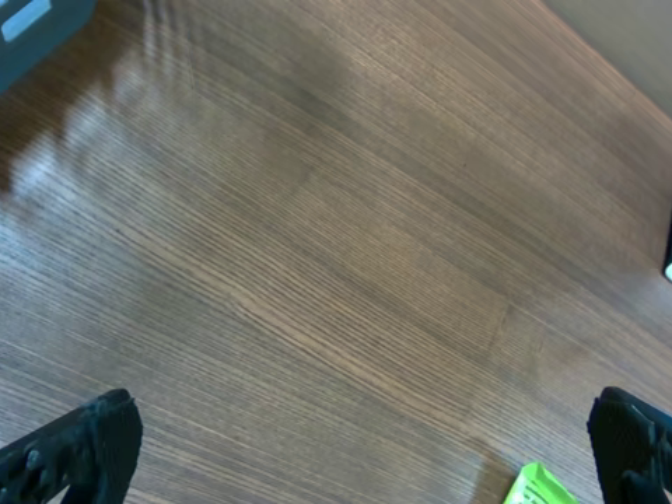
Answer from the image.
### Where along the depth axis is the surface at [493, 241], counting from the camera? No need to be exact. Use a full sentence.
From where the picture was taken, the surface at [493, 241] is about 13 inches away.

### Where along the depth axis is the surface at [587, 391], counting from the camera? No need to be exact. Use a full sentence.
From where the picture was taken, the surface at [587, 391] is about 13 inches away.

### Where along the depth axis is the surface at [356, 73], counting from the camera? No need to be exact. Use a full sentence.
From where the picture was taken, the surface at [356, 73] is about 12 inches away.

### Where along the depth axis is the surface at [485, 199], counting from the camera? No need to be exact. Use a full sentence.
From where the picture was taken, the surface at [485, 199] is about 13 inches away.

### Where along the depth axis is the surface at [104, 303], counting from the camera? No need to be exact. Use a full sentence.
From where the picture was taken, the surface at [104, 303] is about 9 inches away.

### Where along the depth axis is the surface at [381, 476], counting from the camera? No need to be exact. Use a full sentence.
From where the picture was taken, the surface at [381, 476] is about 10 inches away.

